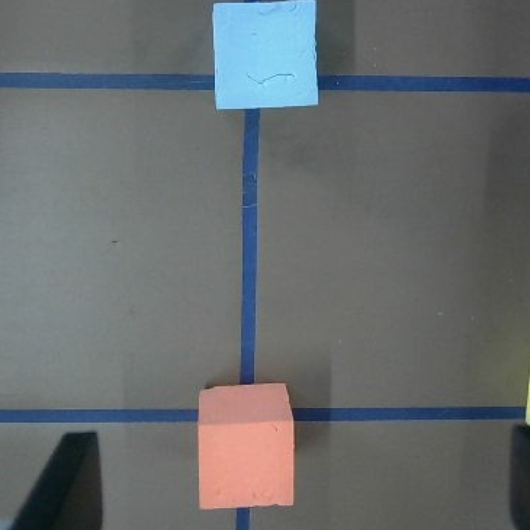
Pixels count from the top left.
Query: How wide should I open the fingers to get around the block at pixel (246, 418)? Tell me briefly.
Result: Probably around 2.4 inches.
